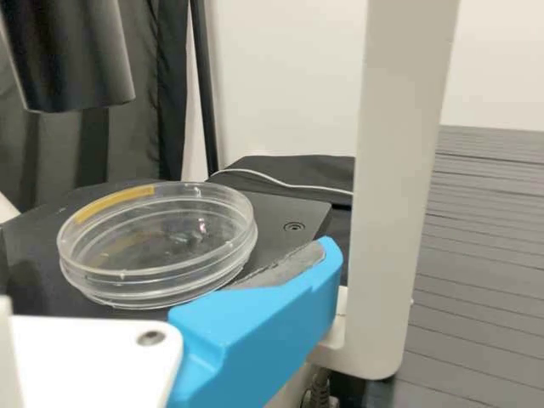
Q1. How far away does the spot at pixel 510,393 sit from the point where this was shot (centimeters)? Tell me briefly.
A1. About 15.0 cm.

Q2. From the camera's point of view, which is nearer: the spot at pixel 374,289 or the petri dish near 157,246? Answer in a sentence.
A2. The spot at pixel 374,289 is in front.

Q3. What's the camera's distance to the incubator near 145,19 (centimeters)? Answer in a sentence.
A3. I can't spot any incubator.

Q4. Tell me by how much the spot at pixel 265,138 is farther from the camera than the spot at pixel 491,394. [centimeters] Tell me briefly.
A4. Close to 74.5 cm.

